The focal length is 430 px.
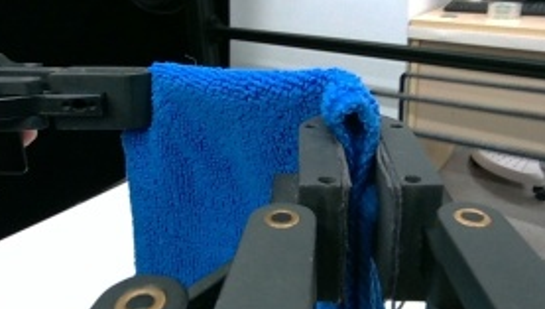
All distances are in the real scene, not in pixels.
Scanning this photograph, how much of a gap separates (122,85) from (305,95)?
9.1cm

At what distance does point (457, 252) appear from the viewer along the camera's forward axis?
0.200ft

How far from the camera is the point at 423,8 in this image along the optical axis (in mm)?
1458

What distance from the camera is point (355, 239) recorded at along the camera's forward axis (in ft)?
0.299

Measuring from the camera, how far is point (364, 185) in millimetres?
92

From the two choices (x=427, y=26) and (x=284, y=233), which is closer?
(x=284, y=233)

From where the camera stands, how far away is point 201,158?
0.174 metres

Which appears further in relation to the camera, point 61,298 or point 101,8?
point 101,8

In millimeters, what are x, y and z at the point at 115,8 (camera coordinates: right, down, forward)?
(-546, -509, 1508)

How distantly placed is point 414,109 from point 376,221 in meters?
1.548

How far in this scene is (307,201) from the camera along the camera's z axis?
76 mm

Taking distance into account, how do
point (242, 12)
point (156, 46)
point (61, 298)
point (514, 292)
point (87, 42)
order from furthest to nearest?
point (242, 12) > point (156, 46) > point (87, 42) > point (61, 298) > point (514, 292)

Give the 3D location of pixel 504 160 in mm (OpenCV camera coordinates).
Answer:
(988, 28, 1739)

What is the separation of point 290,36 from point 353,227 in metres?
1.330

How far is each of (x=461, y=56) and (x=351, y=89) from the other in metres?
1.063

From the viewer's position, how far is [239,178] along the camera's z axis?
0.164 meters

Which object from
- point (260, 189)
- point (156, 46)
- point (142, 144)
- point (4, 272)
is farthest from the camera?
point (156, 46)

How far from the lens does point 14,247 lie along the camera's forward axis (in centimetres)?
60.0

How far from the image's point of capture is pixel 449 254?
6.4 centimetres

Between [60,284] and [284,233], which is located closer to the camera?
[284,233]

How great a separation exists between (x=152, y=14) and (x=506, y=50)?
1.243 meters

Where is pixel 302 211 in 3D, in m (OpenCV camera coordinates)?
(0.005, 0.009, 0.072)

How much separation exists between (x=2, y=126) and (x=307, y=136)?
5.35 inches
